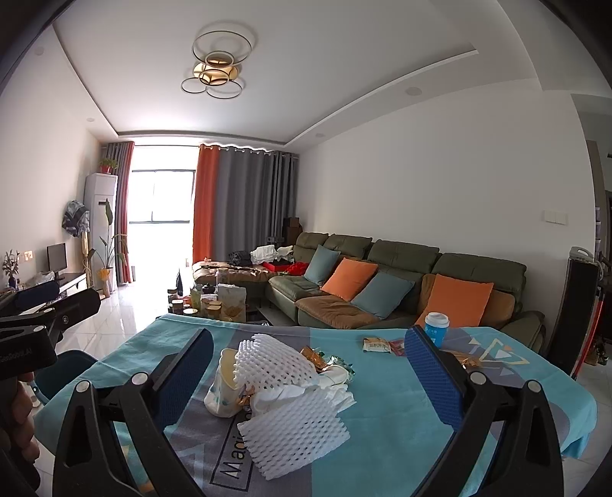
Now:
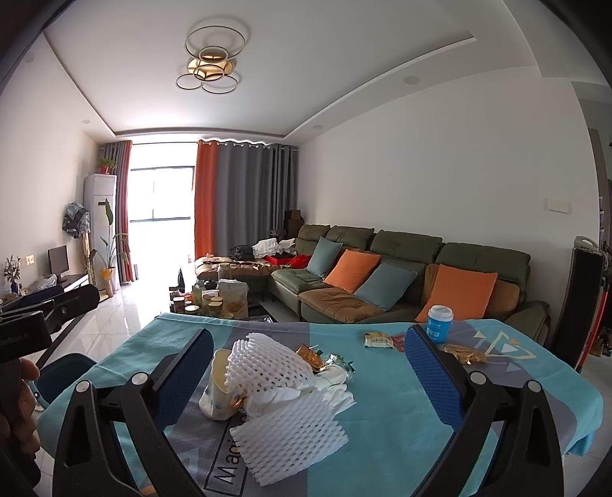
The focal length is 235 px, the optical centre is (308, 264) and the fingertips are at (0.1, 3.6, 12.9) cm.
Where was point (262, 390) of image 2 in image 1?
[268, 387]
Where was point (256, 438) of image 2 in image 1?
[263, 433]
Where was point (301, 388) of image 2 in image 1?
[305, 386]
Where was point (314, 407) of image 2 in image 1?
[318, 404]
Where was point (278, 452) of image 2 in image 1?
[284, 446]
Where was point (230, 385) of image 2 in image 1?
[239, 381]
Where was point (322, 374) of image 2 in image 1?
[325, 374]
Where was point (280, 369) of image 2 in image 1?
[286, 367]
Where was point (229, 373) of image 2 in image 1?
[238, 370]
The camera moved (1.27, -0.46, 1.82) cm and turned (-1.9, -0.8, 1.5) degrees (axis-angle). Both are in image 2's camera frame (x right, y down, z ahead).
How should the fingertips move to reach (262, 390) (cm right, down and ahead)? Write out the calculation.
In image 1: (268, 387)
Lens distortion: too large to triangulate
Estimated depth ≈ 22.5 cm
Right of the camera ≈ -5.0 cm
Down from the camera ≈ 13.5 cm
From the fingertips = (right, down, depth) - fingertips = (-5.0, 13.5, 22.5) - (0.1, 3.6, 12.9) = (-5.1, 9.9, 9.6) cm
Would closing now pinch that exact spot? no
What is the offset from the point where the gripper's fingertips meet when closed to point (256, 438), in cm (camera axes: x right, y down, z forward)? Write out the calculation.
In image 1: (263, 433)
Lens distortion: too large to triangulate
Estimated depth ≈ 18.7 cm
Right of the camera ≈ -5.2 cm
Down from the camera ≈ 17.7 cm
From the fingertips = (right, down, depth) - fingertips = (-5.2, 17.7, 18.7) - (0.1, 3.6, 12.9) = (-5.3, 14.1, 5.8) cm
Would closing now pinch that exact spot? no
